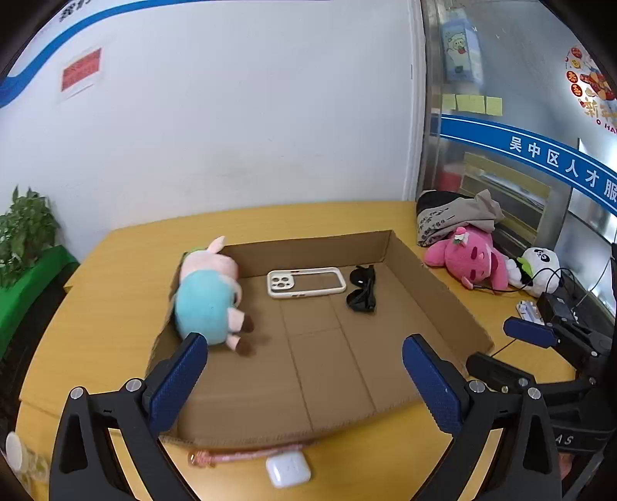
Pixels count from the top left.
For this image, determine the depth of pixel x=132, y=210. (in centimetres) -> around 74.3 cm
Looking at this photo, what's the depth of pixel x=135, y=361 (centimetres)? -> around 29.4 cm
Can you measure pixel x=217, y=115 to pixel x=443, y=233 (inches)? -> around 32.2 in
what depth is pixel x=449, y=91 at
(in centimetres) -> around 66.7 cm
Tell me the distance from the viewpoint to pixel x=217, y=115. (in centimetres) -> around 66.0 cm
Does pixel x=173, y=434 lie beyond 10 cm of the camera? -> yes
